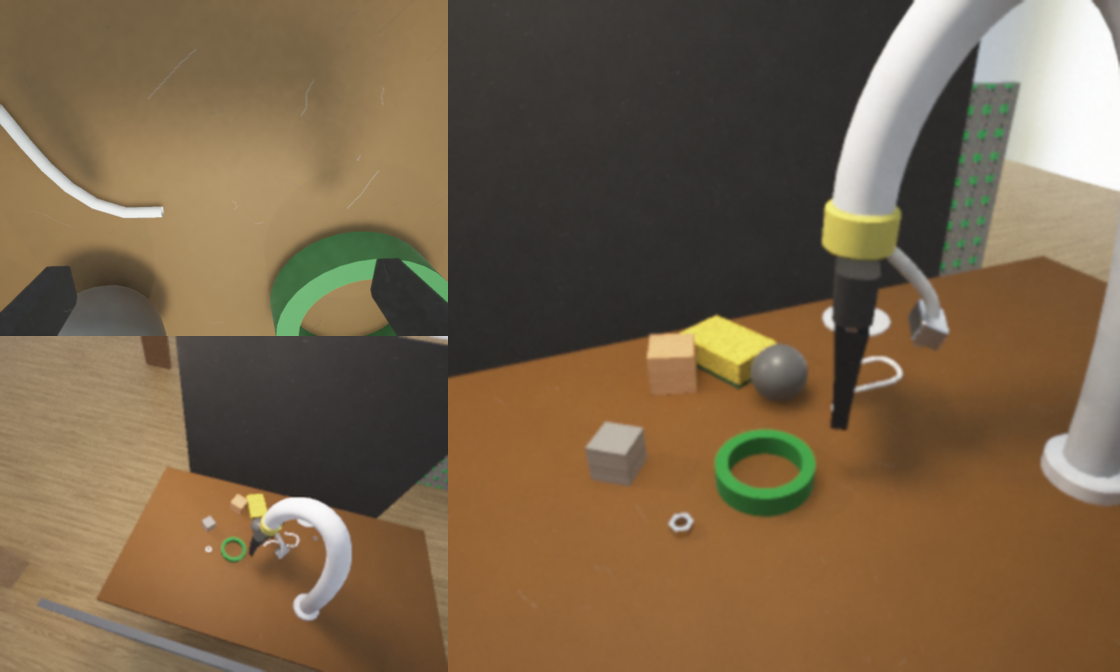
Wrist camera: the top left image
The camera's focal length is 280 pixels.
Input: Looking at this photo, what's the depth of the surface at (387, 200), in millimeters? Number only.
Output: 156
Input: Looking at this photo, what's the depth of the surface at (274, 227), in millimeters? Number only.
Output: 163
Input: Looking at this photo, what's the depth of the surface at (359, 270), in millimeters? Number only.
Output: 144
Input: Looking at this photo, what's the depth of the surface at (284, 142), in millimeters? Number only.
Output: 145
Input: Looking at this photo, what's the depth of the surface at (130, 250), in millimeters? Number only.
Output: 170
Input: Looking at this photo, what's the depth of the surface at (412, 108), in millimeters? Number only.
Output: 138
